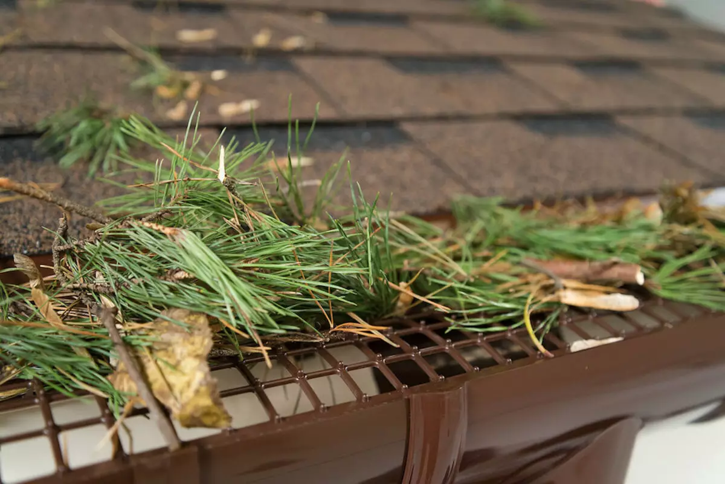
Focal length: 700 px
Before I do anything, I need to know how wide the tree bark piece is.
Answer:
roughly 0.4 inches
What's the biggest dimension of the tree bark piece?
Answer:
roughly 2.8 inches
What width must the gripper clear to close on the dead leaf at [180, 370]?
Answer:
roughly 1.5 inches
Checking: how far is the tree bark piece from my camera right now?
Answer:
roughly 16.4 inches
